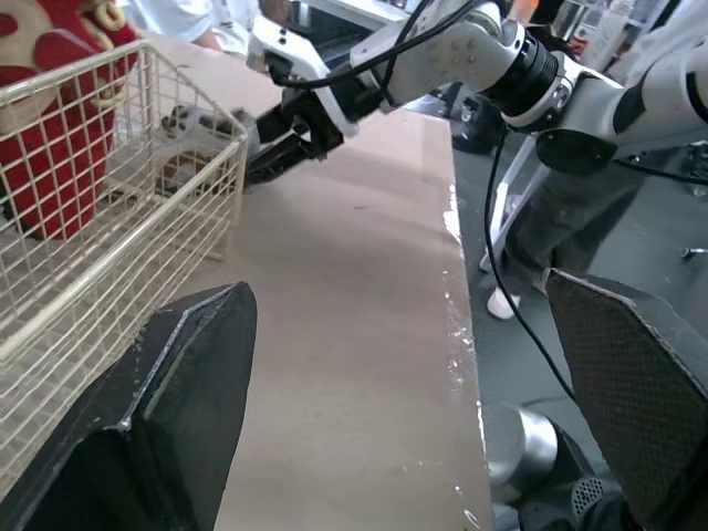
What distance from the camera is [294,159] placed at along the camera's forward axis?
380 mm

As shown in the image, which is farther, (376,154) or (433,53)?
(376,154)

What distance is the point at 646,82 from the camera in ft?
1.021

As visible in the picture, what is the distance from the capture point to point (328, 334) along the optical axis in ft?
1.021

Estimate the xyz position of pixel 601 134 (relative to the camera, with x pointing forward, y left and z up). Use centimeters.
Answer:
(34.5, -19.1, 10.3)

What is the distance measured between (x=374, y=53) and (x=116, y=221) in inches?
9.28

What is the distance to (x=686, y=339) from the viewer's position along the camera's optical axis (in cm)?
6.6

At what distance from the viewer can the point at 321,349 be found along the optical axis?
0.300 meters

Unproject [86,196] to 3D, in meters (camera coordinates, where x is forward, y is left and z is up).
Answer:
(0.285, 0.180, 0.045)

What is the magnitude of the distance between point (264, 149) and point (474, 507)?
1.006ft

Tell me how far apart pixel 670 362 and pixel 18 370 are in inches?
10.91

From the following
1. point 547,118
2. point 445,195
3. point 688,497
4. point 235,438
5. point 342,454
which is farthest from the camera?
point 445,195

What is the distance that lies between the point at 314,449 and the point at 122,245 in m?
0.149

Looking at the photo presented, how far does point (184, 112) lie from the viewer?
0.358 m

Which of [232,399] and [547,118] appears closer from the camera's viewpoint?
[232,399]

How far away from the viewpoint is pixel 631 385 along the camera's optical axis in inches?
2.78

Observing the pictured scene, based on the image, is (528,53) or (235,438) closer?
(235,438)

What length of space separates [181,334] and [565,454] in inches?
15.94

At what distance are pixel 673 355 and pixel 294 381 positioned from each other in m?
0.238

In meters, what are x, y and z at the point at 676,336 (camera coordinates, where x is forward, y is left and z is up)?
(0.066, -0.048, -0.011)

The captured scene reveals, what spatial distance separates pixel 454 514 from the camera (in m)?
0.238

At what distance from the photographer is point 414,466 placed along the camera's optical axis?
254 mm

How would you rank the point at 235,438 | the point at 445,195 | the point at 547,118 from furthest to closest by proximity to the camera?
the point at 445,195 > the point at 547,118 > the point at 235,438
